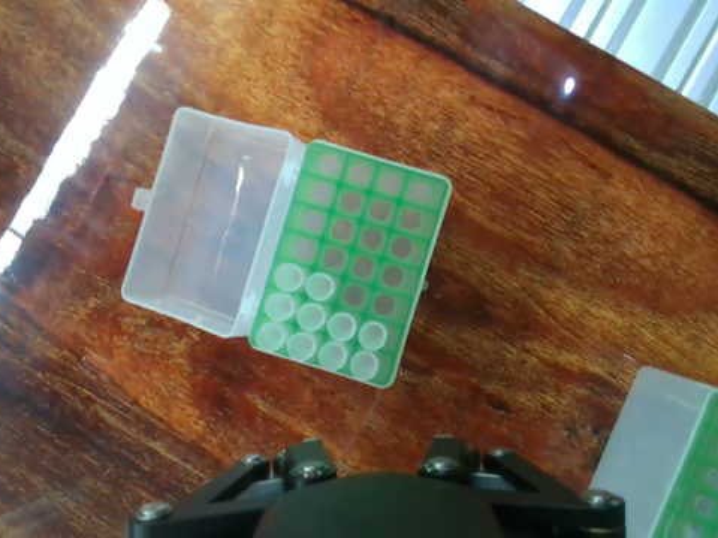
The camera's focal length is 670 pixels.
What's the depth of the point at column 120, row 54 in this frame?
The camera is 20.7 inches from the point at column 120, row 54.

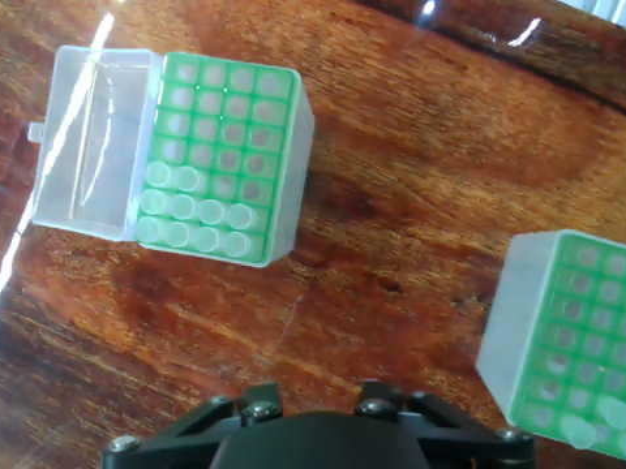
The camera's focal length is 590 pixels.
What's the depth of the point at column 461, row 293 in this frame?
The camera is 19.3 inches from the point at column 461, row 293.

